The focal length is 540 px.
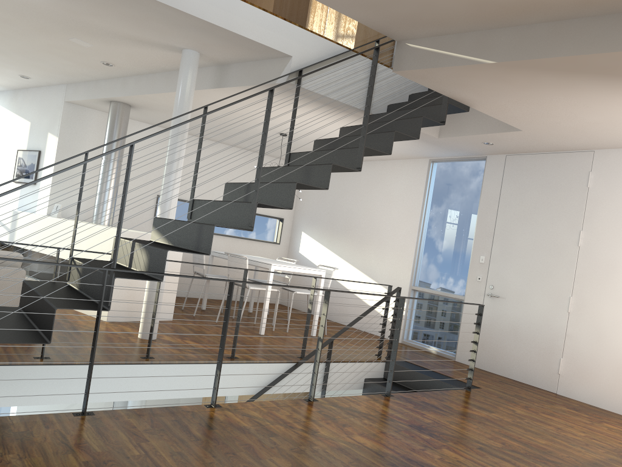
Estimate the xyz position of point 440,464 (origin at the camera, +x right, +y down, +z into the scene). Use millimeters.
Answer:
(637, 1066, 2645)

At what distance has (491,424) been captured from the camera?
3.50m

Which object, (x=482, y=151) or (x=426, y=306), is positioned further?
(x=426, y=306)

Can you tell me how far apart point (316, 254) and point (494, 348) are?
10.3ft

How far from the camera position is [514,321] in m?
5.20

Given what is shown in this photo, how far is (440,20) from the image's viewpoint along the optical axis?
3197 millimetres

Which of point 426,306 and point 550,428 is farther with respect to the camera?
point 426,306

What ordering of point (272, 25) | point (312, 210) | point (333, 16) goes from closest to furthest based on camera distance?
point (272, 25), point (333, 16), point (312, 210)

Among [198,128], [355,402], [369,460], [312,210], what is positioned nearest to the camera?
[369,460]

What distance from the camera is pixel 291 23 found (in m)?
4.17

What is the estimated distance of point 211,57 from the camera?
454 cm

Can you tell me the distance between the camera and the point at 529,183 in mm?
5252

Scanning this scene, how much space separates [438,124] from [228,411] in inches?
98.2

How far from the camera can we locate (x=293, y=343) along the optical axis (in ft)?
17.3

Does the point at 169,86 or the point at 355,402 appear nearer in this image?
the point at 355,402

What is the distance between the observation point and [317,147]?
4.36 metres

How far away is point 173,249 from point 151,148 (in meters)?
4.48

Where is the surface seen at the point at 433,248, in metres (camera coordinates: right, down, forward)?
(1.41, 0.01, 6.20)

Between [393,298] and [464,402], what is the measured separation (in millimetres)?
2587

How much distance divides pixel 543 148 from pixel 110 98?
14.6ft

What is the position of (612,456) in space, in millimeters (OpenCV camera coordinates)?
(1801, 1245, 3216)

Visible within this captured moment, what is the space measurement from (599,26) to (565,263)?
8.32ft

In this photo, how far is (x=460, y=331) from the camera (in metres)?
5.69
